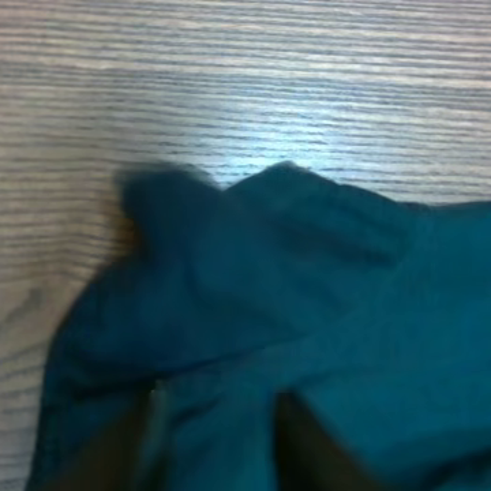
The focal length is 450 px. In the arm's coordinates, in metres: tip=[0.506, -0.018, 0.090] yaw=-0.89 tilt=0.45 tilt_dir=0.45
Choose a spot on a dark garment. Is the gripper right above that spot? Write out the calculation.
Dark garment: at (449, 321)
Going straight down, the gripper lands at: (196, 326)
Gap right in the picture ~ 0.111 m
Gap up in the picture ~ 0.000 m
Picture right, in the arm's axes = (cos(yaw), sin(yaw)) = (cos(-0.89), sin(-0.89)) = (0.629, -0.777)
Picture up, in the arm's axes = (-sin(yaw), cos(yaw)) = (0.777, 0.629)
Move = gap right * picture right + gap up * picture up = 0.111 * (0.629, -0.777) + 0.000 * (0.777, 0.629) = (0.070, -0.086) m
Target = tip + move = (0.506, -0.018) + (0.070, -0.086) = (0.576, -0.104) m
Distance to move = sqrt(0.070**2 + (-0.086)**2) = 0.111 m
Lined up (within 0.02 m)? 0.111 >= 0.02, so no
